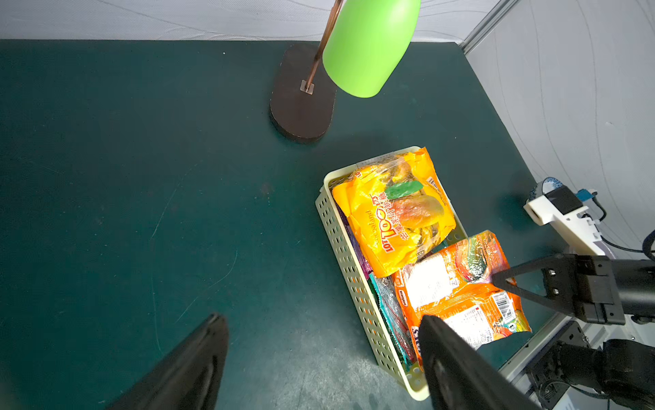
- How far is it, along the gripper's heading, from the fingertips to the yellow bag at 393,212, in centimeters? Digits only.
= 21.0
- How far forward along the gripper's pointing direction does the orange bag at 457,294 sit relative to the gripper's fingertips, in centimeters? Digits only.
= 15.9
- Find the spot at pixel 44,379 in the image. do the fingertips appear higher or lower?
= Higher.
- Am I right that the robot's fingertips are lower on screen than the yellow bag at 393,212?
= Yes.
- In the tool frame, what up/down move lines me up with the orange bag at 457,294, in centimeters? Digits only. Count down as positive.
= 16.1
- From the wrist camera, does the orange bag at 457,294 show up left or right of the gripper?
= right
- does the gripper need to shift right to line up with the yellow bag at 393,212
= Yes.
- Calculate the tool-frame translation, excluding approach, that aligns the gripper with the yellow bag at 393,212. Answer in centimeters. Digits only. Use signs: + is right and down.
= [9.6, 7.0]
